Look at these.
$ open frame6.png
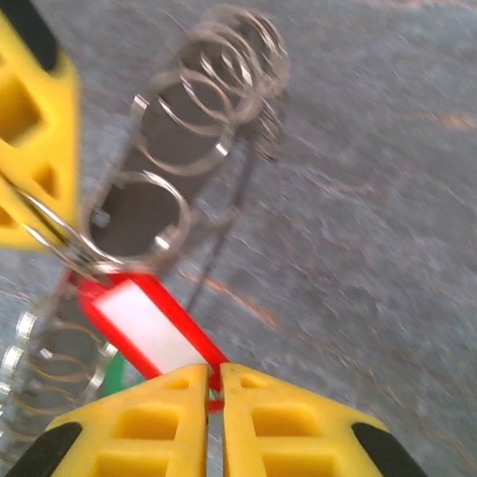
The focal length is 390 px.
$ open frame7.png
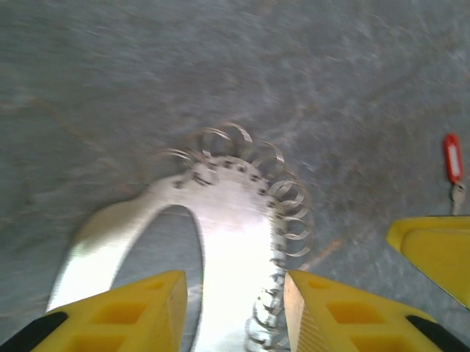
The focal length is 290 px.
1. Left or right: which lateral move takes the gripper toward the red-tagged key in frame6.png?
left
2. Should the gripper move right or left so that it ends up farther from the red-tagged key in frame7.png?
left
